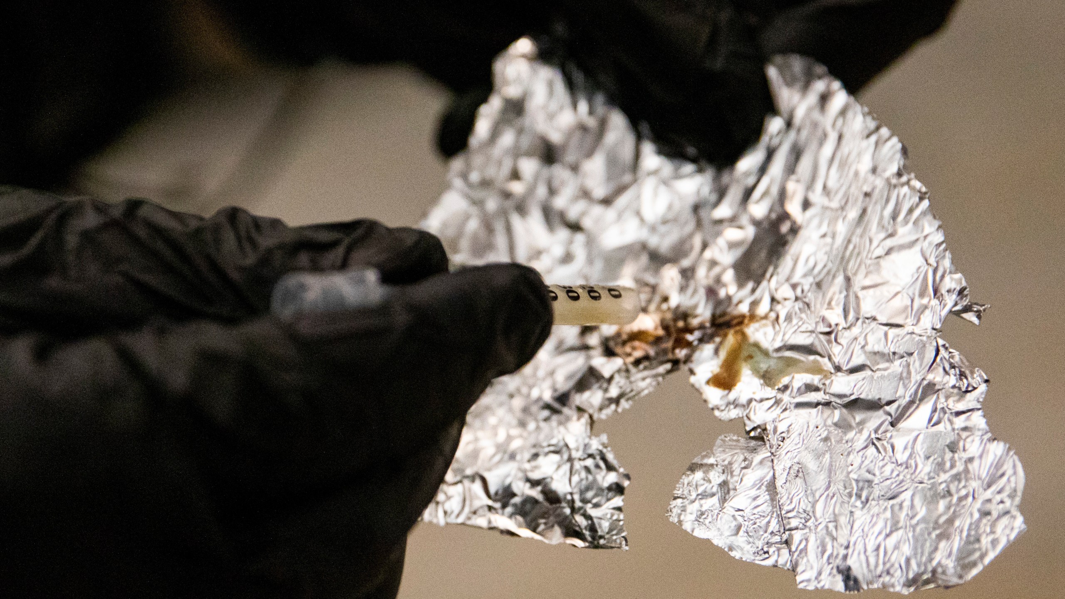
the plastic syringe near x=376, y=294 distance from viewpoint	18 cm
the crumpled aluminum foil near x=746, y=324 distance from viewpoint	23 cm
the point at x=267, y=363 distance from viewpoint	16 cm
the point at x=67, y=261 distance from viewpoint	17 cm
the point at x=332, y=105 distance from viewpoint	30 cm
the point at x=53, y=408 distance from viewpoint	15 cm
